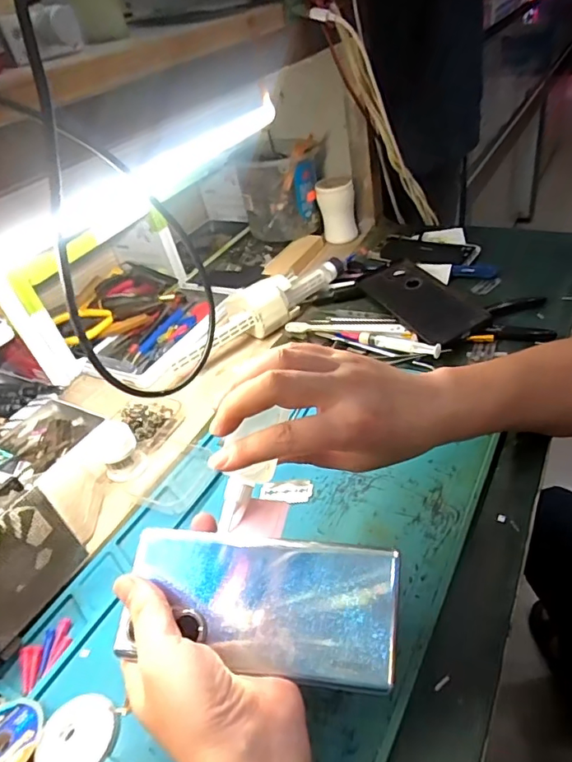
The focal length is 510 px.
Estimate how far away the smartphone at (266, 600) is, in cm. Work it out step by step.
Opposite edges: (133, 575), (397, 600)
Real span across the view ~ 15.0 cm
Apparent span = sqrt((397 - 133)**2 + (600 - 575)**2) = 265 px
Distance = focal length * real span / apparent span = 510 * 15.0 / 265 = 28.9 cm
